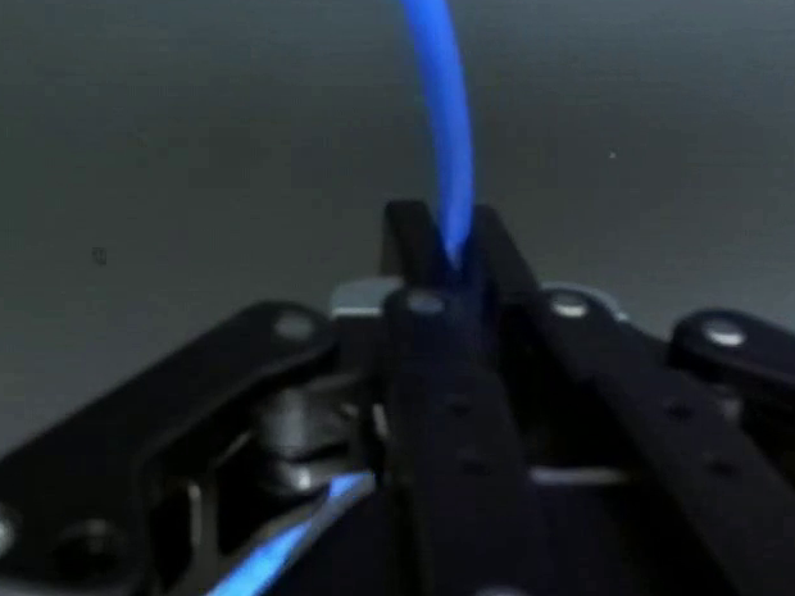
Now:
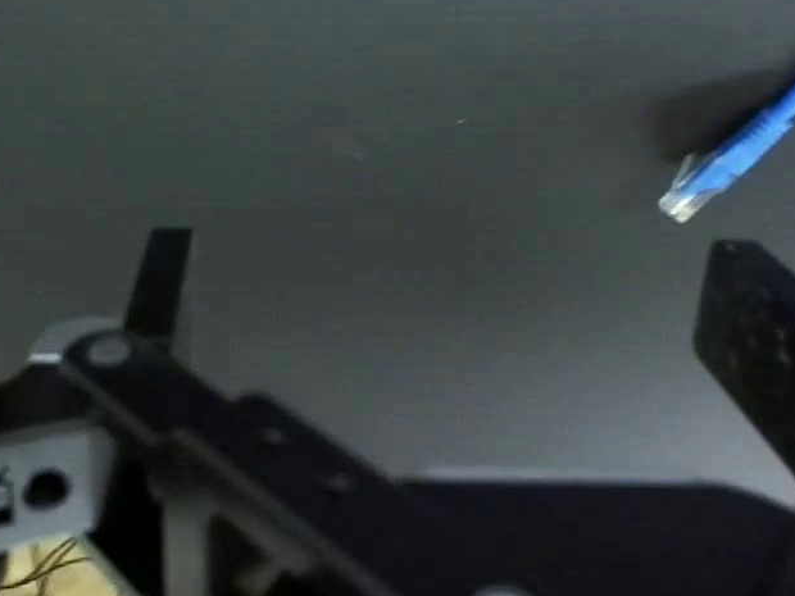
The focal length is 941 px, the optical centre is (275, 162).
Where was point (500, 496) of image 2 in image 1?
on the gripper
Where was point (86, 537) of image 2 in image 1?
on the gripper
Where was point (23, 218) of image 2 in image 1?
hidden
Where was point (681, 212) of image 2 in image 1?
out of view
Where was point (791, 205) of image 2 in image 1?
out of view
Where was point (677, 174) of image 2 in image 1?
out of view
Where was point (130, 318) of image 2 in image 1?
on the gripper
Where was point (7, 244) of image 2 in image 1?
hidden
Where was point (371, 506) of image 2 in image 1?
on the gripper
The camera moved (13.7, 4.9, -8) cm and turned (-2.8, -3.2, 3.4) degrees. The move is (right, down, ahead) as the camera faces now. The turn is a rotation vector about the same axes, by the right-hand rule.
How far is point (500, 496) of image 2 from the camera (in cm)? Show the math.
Same point in image 1: it moves with the camera, so can't triangulate
Estimated depth: about 9.4 cm
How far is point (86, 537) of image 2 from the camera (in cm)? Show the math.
Same point in image 1: it moves with the camera, so can't triangulate
Estimated depth: about 11.5 cm
